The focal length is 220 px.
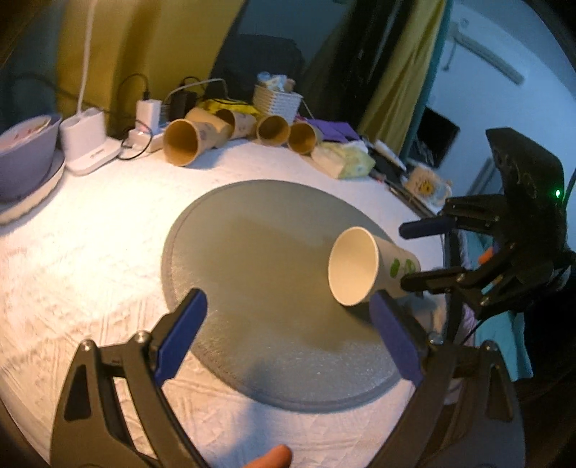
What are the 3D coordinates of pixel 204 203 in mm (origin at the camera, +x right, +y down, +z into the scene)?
(-99, -36, 253)

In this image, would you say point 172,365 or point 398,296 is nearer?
point 172,365

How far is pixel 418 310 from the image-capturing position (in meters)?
0.214

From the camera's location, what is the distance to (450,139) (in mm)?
1328

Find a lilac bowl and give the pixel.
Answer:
(25, 155)

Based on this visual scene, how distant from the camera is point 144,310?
0.137m

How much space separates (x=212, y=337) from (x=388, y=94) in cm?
125.8

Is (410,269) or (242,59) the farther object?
(242,59)

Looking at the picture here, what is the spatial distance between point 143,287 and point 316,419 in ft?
0.558

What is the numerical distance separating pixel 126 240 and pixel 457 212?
1.076 ft

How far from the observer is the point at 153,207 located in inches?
8.69

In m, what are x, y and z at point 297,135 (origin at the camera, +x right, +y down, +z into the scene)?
(0.024, -0.220, 0.465)

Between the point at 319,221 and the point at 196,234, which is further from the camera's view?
the point at 319,221

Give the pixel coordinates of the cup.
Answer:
(364, 270)

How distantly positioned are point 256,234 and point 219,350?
0.435ft

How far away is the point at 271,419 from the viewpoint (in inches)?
4.33

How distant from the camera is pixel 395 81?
0.852 metres

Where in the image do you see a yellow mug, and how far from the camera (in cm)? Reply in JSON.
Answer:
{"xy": [427, 185], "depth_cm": 48.9}

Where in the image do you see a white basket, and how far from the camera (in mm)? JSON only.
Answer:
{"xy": [275, 101], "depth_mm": 465}

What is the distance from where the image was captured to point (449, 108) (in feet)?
4.528

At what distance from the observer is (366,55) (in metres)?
0.811

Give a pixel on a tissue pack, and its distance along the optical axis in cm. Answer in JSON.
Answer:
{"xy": [342, 160], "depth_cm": 40.6}
